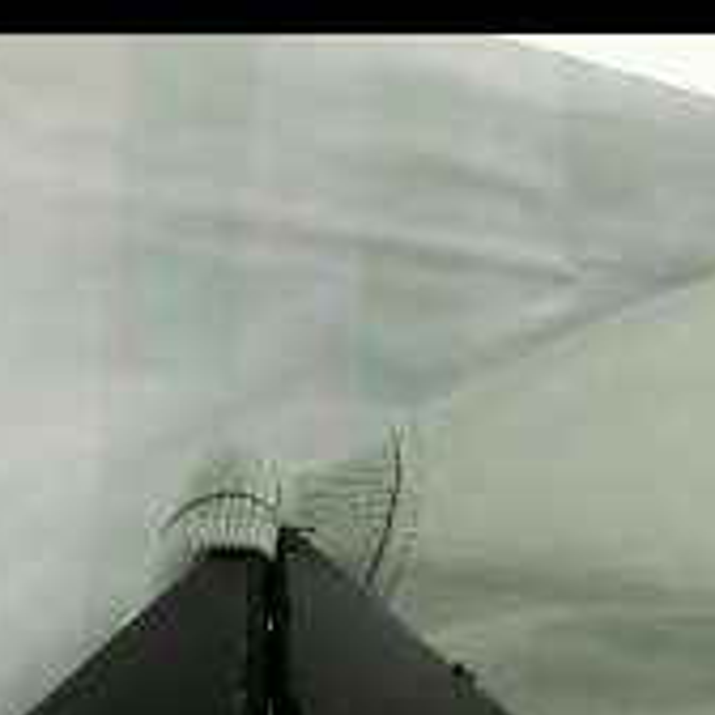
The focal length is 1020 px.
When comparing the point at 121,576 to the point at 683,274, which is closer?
the point at 121,576

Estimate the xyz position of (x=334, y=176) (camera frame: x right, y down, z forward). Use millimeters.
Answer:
(-8, -58, 331)

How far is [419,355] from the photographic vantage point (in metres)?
0.33

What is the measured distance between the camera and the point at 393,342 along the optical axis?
0.33 meters

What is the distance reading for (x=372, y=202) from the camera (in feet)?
1.10

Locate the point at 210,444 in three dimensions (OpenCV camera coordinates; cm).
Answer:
(-4.3, 2.5, 29.6)

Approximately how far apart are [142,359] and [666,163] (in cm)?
21.6

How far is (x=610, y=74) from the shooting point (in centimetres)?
38.9

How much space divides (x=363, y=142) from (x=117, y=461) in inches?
5.25

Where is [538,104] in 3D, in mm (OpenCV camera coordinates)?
(64, -90, 373)

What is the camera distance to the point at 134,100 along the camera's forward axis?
30.6cm

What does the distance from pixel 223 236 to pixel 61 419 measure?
0.246 ft

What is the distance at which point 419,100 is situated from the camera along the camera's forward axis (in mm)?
351

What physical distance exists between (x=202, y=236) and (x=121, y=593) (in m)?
0.11

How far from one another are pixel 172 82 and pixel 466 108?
4.10 inches

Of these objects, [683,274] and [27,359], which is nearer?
[27,359]

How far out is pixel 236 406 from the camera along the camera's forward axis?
0.989 ft

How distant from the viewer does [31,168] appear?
28.9 centimetres

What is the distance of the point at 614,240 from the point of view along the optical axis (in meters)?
0.38

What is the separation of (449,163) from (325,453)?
110 millimetres
